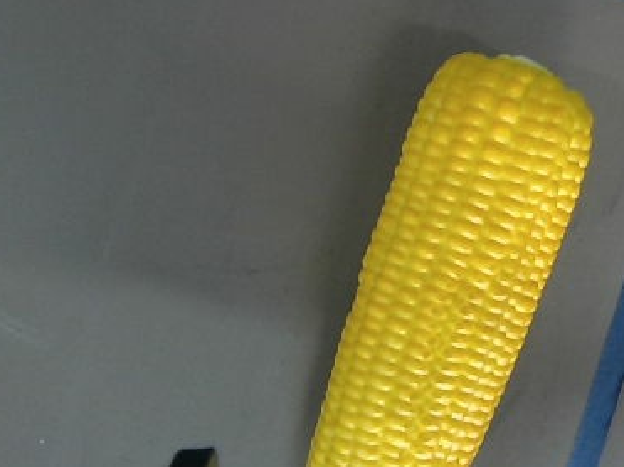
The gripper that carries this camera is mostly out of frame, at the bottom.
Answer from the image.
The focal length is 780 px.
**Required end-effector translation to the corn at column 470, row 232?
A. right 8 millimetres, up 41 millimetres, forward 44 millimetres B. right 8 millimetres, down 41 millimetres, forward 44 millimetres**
A

